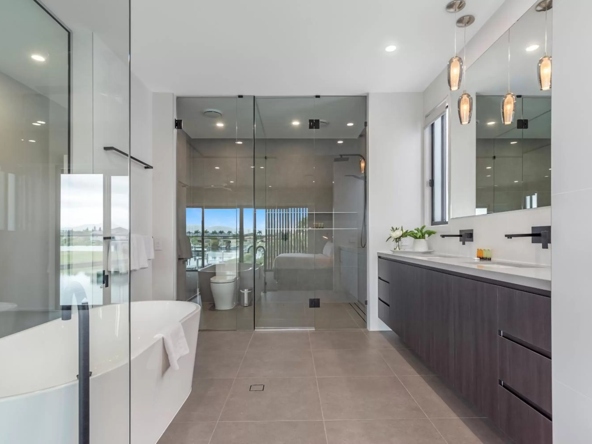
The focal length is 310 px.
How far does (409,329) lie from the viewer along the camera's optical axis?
2.58 meters

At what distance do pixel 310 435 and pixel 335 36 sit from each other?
9.17 ft

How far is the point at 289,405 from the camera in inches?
77.6

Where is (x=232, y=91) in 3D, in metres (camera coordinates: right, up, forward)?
(-0.74, 1.50, 3.52)

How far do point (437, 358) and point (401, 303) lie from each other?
2.21 feet

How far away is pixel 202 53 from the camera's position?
273cm

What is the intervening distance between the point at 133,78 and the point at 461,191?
3.40 metres

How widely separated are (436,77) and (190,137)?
2819 millimetres

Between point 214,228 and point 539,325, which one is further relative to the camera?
point 214,228

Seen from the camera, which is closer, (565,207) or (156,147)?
(565,207)

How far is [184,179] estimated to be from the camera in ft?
12.0

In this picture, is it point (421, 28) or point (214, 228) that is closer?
point (421, 28)

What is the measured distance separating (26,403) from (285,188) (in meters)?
3.01

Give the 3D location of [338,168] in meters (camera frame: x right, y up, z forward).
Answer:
(0.51, 0.65, 3.70)

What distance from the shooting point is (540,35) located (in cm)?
188

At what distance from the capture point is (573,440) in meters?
1.03

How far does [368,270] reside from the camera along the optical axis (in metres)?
3.52

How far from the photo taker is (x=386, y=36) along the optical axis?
8.13ft

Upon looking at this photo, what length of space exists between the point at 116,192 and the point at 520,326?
5.61ft

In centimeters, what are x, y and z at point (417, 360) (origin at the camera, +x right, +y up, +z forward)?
(106, -121, 268)

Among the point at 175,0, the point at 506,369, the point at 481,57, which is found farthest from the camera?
the point at 481,57

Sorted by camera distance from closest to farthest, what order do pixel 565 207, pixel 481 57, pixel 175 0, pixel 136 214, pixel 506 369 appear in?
pixel 565 207
pixel 506 369
pixel 175 0
pixel 481 57
pixel 136 214

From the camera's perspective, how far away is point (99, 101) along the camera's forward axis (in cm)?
103
